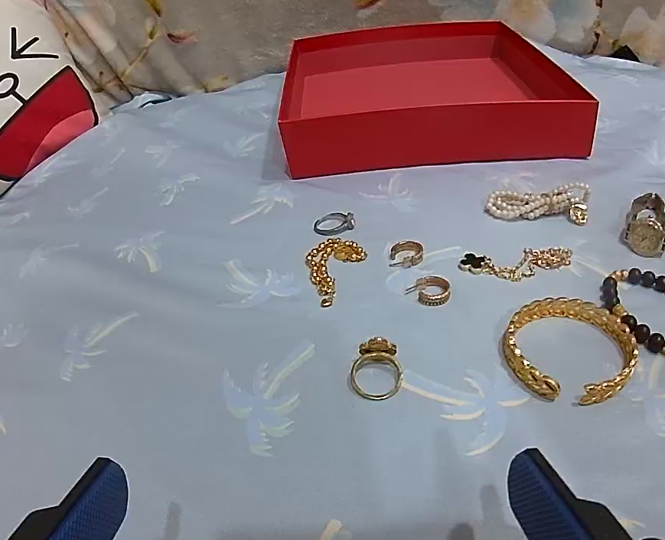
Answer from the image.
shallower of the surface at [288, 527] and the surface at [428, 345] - the surface at [288, 527]
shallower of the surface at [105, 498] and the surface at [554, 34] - the surface at [105, 498]
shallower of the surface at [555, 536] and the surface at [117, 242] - the surface at [555, 536]
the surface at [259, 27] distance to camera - 0.561m
